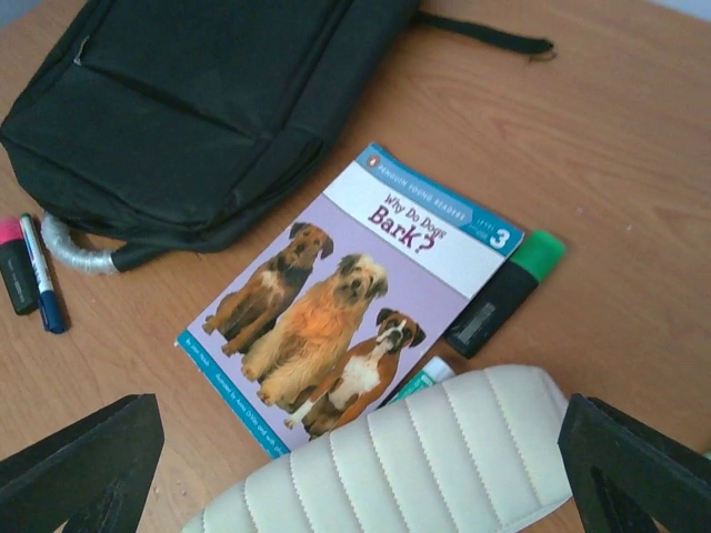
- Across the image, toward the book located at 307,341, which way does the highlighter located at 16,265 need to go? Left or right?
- Right.
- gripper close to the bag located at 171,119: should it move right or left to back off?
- Right.
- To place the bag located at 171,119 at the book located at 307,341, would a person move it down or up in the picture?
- Down.
